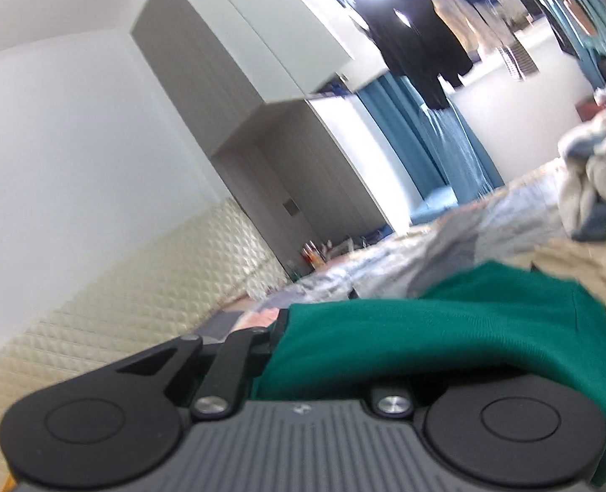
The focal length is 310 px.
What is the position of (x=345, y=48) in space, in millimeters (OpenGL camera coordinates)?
(212, 992, -1330)

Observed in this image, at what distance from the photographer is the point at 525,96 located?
5.397 feet

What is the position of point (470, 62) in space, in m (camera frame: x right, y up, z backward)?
(0.797, 0.871, -1.139)

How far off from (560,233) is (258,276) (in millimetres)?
1263

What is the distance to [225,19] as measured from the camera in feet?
4.38

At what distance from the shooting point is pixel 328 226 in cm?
188.2

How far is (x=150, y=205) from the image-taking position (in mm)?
1295

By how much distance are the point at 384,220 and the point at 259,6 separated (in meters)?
1.46

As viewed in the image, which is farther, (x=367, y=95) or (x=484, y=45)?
(x=367, y=95)

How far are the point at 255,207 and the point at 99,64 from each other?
1302 millimetres

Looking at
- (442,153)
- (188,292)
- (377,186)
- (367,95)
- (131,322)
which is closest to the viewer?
(131,322)

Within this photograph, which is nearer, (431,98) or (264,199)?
(431,98)

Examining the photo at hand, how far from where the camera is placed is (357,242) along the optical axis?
5.547 ft

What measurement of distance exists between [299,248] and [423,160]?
1.20 meters

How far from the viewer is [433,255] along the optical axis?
78.8 centimetres

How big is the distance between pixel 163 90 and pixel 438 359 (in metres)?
1.93

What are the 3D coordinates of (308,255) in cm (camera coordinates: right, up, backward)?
(3.1, -5.0, -174.9)

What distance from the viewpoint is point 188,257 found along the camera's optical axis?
1.29 metres

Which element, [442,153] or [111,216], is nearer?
[111,216]

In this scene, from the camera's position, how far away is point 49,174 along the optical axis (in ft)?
3.18

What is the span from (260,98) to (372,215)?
2.867 feet

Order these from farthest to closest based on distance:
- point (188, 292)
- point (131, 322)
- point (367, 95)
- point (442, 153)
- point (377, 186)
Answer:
point (367, 95)
point (377, 186)
point (442, 153)
point (188, 292)
point (131, 322)

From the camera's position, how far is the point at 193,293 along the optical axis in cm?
122.4
